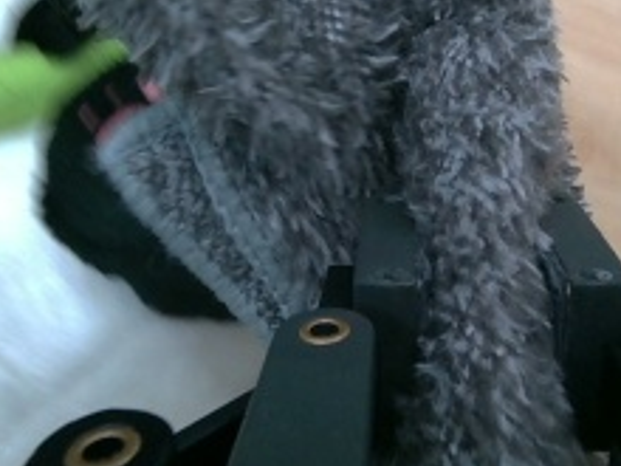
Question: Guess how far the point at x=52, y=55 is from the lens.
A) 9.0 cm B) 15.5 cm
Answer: B) 15.5 cm

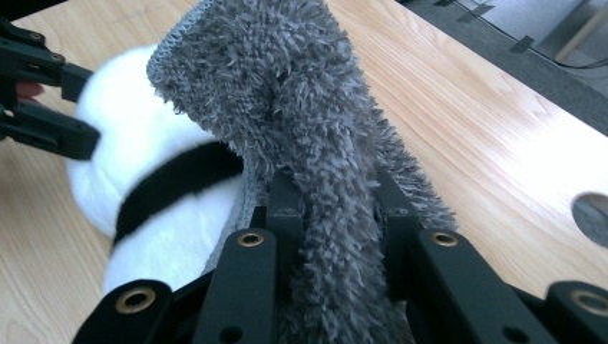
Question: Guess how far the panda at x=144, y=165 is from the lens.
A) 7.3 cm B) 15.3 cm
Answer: B) 15.3 cm

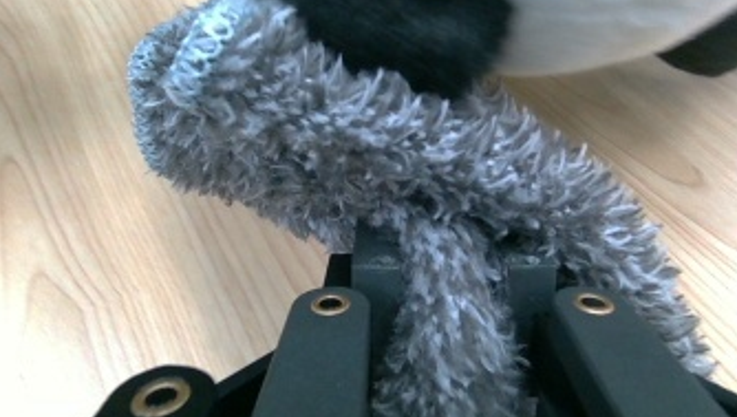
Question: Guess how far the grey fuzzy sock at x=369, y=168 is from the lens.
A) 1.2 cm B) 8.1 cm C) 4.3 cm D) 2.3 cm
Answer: B) 8.1 cm

